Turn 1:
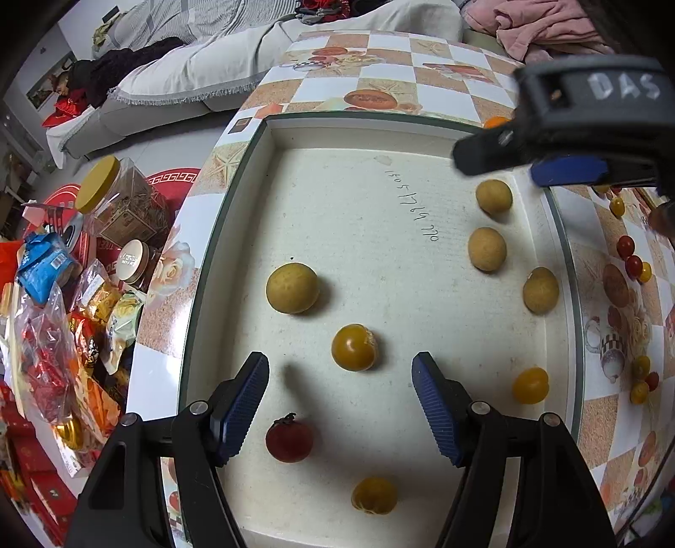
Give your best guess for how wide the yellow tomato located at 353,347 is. 0.8 inches
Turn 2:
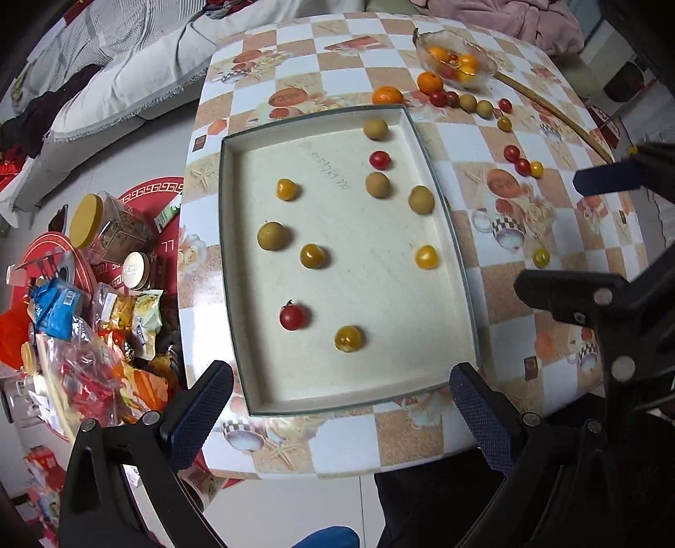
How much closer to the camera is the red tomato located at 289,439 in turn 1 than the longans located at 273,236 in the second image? 4.8 inches
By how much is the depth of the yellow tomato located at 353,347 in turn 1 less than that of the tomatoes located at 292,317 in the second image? 4.1 inches
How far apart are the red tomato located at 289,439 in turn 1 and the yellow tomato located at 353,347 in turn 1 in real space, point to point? 2.1 inches
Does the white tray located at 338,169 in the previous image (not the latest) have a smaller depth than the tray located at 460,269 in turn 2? yes
